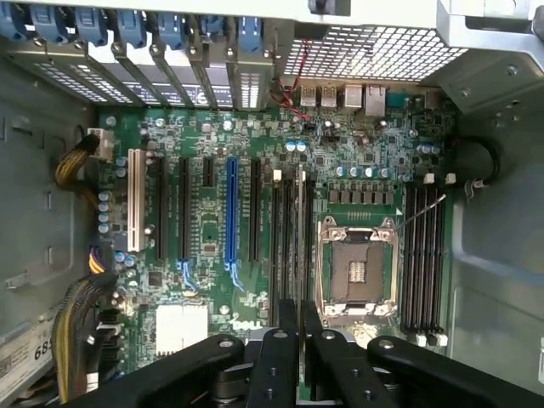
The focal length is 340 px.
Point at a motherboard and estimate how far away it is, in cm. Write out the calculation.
Position in the image: (235, 212)
Edges: (97, 241), (449, 222)
Size in pixels = √((449 − 97)² + (241 − 222)²) = 353 px
True size ≈ 32.0 cm
Distance from the camera = focal length × true size ÷ size in pixels = 340 × 32.0 ÷ 353 = 30.8 cm
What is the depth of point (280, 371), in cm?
8.5
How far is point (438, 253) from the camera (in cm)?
30.9
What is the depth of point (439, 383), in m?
0.085
